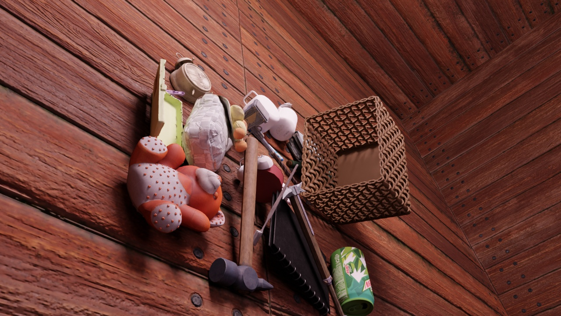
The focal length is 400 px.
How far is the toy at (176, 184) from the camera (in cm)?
65.5
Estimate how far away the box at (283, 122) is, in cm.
121.9
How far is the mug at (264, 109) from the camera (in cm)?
112.0
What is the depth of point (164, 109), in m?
0.737
